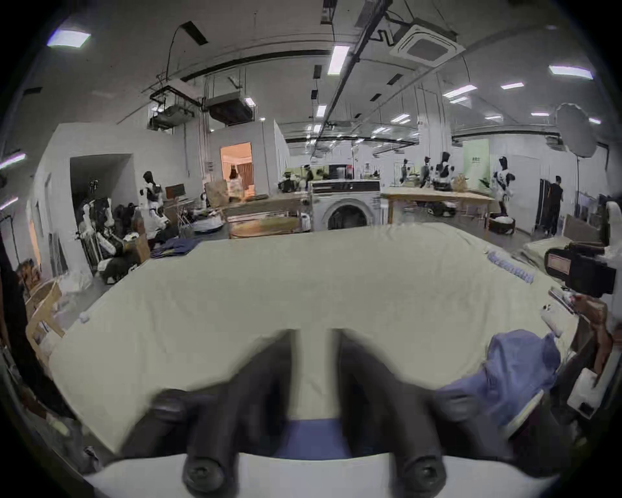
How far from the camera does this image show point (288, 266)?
68.1cm

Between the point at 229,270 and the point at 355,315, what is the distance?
50.0 cm

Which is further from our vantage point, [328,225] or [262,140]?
[262,140]

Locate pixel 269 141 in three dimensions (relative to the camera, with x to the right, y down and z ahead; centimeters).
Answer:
(-141.7, -363.5, 544.8)

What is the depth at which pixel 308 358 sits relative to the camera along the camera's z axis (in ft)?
1.018

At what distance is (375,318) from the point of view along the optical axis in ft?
1.296

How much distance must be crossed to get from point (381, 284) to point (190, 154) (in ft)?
21.710

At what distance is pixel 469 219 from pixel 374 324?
15.958 feet

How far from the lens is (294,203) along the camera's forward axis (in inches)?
62.57

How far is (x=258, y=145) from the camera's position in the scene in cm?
542.8

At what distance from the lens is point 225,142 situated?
5220 mm

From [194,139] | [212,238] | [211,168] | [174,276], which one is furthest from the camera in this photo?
[211,168]

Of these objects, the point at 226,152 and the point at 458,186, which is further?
the point at 226,152

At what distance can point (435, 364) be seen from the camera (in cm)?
24.9

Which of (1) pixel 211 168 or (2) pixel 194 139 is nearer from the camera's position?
(2) pixel 194 139

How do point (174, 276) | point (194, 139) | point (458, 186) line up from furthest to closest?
point (194, 139)
point (458, 186)
point (174, 276)

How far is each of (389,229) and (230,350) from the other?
0.996m

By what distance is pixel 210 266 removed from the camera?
70.5 centimetres

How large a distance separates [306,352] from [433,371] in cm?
24.7

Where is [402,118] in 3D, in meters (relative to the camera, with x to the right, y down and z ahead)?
(3.614, -5.186, 5.511)

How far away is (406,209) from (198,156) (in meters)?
6.473

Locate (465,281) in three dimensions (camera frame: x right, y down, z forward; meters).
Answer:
(0.510, 0.105, 0.467)

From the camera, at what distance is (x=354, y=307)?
0.440m
